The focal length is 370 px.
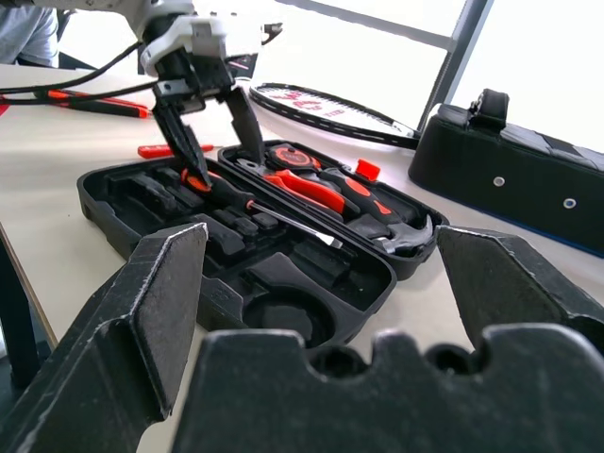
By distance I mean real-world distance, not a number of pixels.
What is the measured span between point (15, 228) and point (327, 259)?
0.705ft

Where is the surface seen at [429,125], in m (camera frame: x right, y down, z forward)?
(0.159, -0.118, 0.448)

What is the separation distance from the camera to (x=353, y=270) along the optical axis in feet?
0.923

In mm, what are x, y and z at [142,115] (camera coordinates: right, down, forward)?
(-206, -144, 493)

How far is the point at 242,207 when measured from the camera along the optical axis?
296 mm

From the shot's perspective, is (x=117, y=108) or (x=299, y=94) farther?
(x=299, y=94)

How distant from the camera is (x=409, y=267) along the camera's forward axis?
0.964 feet

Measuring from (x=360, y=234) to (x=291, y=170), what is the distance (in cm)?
12.3

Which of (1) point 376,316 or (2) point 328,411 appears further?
(1) point 376,316

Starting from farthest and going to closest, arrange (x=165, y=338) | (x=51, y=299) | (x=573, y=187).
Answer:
1. (x=573, y=187)
2. (x=51, y=299)
3. (x=165, y=338)

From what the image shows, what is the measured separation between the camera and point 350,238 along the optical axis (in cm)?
28.9

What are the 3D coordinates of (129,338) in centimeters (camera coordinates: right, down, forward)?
(-2.7, 1.9, 6.0)

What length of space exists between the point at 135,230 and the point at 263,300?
0.349ft

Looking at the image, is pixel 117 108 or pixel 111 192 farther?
pixel 117 108

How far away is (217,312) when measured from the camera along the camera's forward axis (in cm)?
20.6

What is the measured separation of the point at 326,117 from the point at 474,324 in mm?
595

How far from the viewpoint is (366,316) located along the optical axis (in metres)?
0.227

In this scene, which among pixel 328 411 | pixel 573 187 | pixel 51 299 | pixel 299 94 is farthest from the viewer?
pixel 299 94

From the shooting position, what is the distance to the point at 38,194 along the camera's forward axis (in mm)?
287

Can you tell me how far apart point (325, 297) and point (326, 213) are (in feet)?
0.325

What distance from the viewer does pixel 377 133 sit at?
606mm

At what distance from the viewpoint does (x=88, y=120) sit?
0.445 meters

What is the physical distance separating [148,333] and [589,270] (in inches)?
18.25
